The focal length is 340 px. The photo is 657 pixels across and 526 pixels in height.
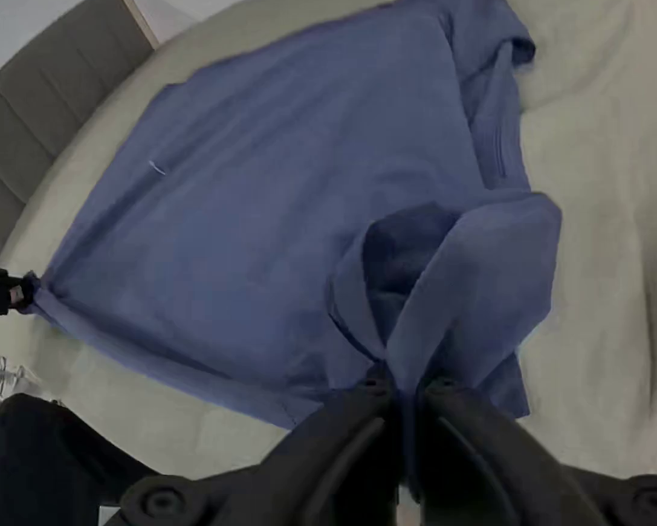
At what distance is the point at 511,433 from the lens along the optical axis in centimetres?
6.4

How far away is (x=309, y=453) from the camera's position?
69 mm

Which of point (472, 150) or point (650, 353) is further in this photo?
point (472, 150)

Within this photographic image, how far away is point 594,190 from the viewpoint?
0.16 meters

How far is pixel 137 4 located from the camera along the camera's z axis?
0.98 meters

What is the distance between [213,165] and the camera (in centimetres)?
31.7

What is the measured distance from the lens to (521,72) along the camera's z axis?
0.759 feet

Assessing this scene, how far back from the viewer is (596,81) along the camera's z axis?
19.5 centimetres

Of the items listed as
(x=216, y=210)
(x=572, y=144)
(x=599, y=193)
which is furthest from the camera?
(x=216, y=210)

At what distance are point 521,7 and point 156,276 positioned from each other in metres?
0.50

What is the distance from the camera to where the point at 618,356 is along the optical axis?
0.381 ft

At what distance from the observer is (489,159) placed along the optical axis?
0.634 feet

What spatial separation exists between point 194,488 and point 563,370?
151mm

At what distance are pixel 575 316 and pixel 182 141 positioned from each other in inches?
16.57

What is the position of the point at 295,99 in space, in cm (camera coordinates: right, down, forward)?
(-3.8, -15.9, 31.5)

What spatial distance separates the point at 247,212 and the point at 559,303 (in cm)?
22.3

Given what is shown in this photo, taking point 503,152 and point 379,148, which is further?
point 379,148

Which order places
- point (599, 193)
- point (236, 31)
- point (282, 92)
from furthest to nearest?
point (236, 31)
point (282, 92)
point (599, 193)

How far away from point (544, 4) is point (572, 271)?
382 mm

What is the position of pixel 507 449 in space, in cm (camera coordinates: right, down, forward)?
(3.5, 4.1, 5.9)

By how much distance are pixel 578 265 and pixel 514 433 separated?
0.407ft

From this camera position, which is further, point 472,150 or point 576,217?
point 472,150

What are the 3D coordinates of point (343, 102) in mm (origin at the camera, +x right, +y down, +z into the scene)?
(9, -140, 280)
